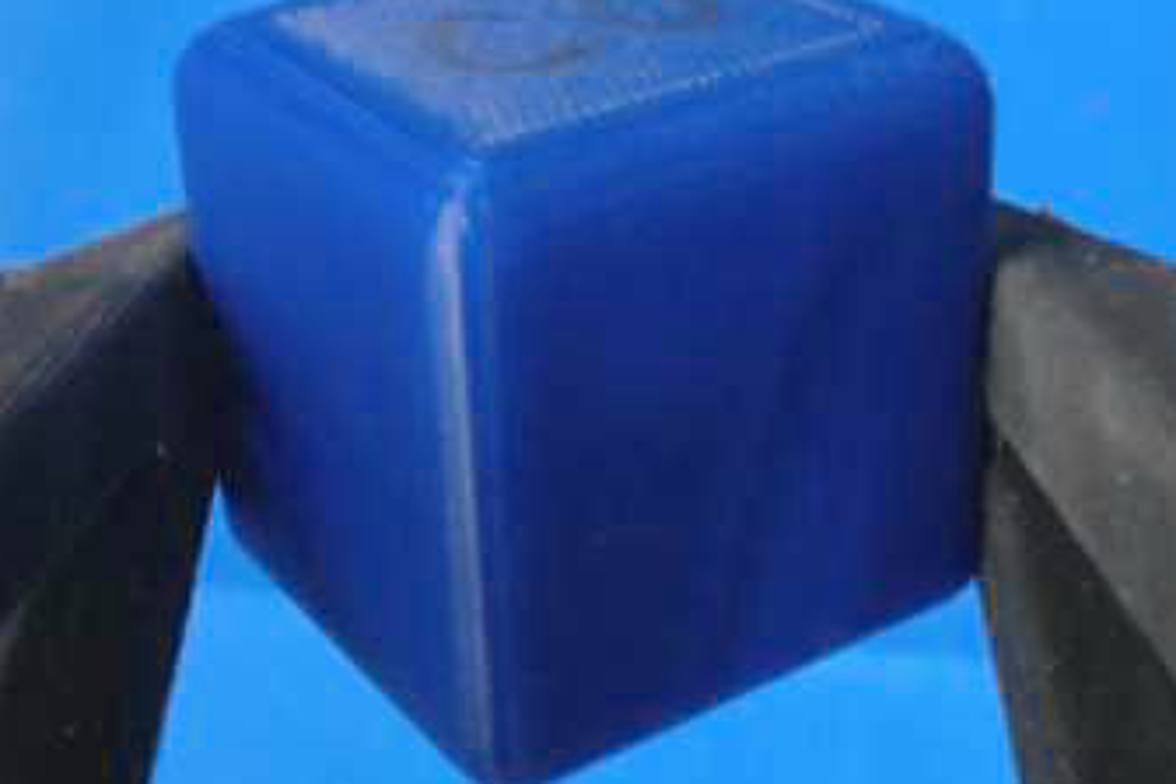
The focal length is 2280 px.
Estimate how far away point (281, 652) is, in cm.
32.9
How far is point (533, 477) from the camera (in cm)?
12.0
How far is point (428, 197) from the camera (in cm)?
11.7
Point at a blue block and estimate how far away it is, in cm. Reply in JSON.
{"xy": [593, 344], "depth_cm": 12.0}
